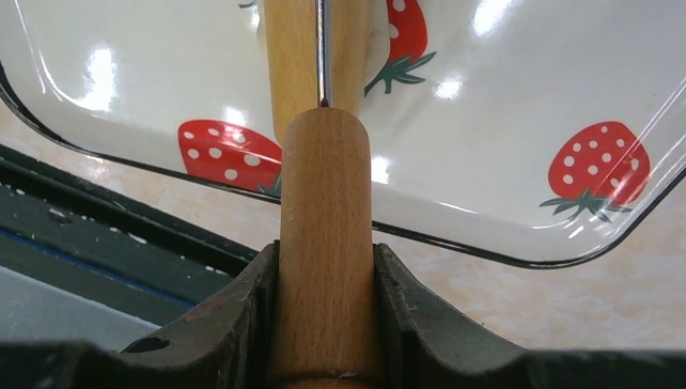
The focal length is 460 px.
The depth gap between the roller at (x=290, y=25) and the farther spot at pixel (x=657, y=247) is 109 millimetres.
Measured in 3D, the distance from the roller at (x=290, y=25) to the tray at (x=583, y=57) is 130 millimetres.
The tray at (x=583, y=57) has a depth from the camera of 200 millimetres.
